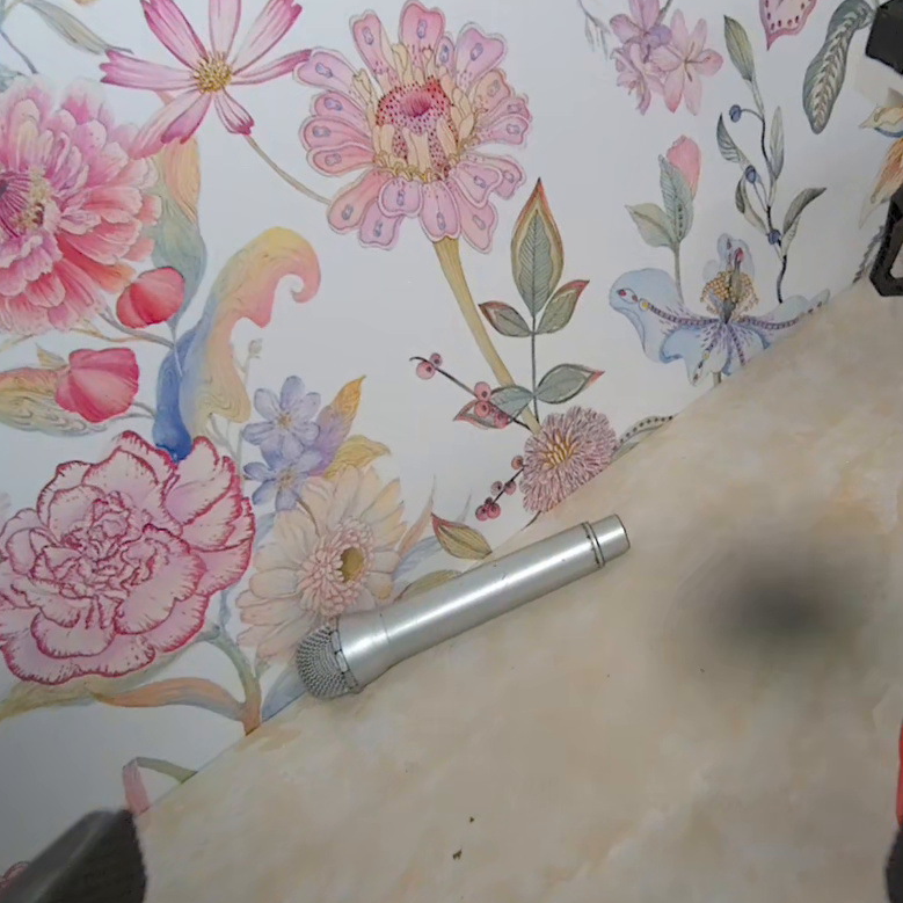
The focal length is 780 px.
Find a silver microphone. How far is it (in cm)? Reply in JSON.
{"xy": [347, 652], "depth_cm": 50.6}
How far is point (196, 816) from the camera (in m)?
0.486
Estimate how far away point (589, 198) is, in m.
0.560
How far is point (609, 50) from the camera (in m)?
0.541
